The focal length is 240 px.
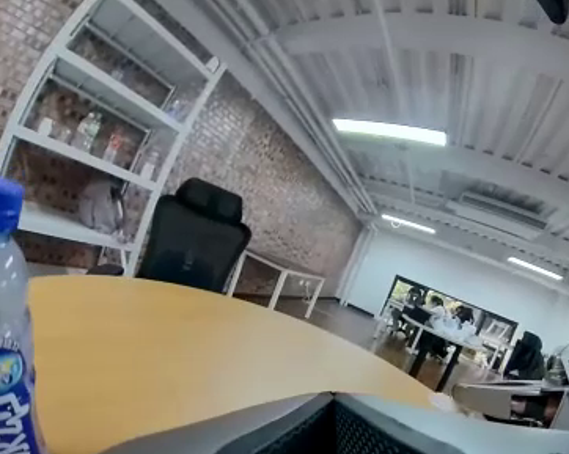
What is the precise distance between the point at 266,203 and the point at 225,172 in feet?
2.462

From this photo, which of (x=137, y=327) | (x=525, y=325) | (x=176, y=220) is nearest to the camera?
(x=137, y=327)

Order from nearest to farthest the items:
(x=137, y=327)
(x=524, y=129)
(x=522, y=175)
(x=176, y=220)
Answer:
(x=137, y=327) < (x=176, y=220) < (x=524, y=129) < (x=522, y=175)

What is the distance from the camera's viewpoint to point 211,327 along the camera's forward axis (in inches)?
20.25

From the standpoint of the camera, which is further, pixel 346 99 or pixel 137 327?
pixel 346 99

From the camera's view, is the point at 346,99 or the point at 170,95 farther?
the point at 346,99

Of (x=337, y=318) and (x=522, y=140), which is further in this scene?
(x=337, y=318)

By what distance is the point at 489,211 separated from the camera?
8.528 feet

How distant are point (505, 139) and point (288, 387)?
291.9cm

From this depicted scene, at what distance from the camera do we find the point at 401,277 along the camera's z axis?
4423 mm

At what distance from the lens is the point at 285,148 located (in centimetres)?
312.0

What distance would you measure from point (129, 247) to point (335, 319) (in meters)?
3.293

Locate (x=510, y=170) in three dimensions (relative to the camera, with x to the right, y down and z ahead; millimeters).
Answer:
(2480, -765, 1967)

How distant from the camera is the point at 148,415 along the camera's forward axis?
0.221 m

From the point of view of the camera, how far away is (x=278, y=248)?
3571mm

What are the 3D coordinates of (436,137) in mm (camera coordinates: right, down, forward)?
(1208, -792, 1693)

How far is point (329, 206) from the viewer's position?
4343mm

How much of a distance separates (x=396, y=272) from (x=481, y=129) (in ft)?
10.875

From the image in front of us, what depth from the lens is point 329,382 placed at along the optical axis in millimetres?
434

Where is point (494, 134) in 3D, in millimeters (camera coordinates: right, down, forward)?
(2076, -1067, 1838)

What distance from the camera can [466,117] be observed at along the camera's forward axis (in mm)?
1905

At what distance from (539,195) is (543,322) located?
328.8 cm

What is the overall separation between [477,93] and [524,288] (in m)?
4.116
